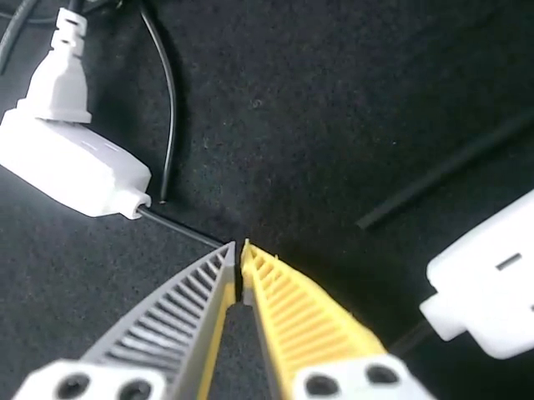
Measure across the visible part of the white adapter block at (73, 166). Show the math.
Physical span ≈ 3.0 cm
Edges: (56, 200), (91, 131)
Apparent span = √((91 - 56)² + (200 - 131)²) = 77 px
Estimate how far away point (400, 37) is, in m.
0.121
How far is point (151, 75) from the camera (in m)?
0.150
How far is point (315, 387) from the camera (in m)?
0.072
